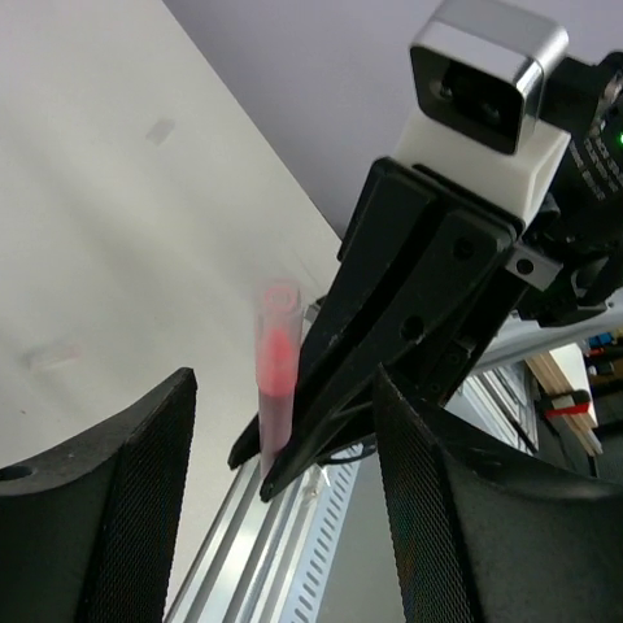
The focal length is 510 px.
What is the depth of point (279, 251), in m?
0.60
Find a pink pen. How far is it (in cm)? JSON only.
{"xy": [280, 305], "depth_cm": 13.0}
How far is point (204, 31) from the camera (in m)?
0.70
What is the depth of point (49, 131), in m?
0.42
